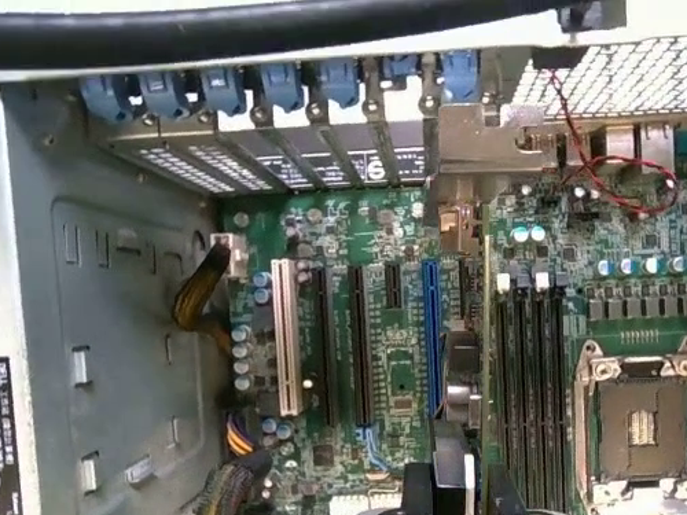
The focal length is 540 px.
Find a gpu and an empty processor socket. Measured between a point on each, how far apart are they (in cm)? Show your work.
Gpu: pixel (454, 471), depth ≈ 13.6 cm
Empty processor socket: pixel (640, 429), depth ≈ 30.5 cm
Gap across the image ≈ 12.0 cm
Depth gap = 30.5 − 13.6 = 16.9 cm
Straight-line distance = √(gap across the image² + depth gap²) = √(12.0² + 16.9²) = 20.7 cm
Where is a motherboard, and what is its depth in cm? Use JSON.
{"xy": [389, 260], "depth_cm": 30.7}
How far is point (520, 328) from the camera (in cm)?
30.1
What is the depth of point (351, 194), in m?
0.31
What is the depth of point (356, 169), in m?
0.27
